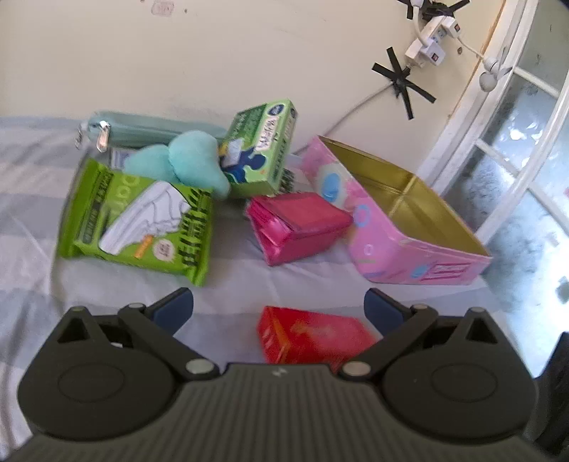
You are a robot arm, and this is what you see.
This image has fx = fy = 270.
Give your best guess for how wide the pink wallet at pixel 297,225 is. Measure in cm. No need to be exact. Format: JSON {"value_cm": 7}
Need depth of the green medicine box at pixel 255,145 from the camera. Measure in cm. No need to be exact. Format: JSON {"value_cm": 28}
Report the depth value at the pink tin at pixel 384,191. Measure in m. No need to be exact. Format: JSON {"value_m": 0.59}
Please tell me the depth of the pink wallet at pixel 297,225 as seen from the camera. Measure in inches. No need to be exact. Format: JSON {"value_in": 9}
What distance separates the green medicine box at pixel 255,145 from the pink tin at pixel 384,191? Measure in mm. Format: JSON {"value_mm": 416}
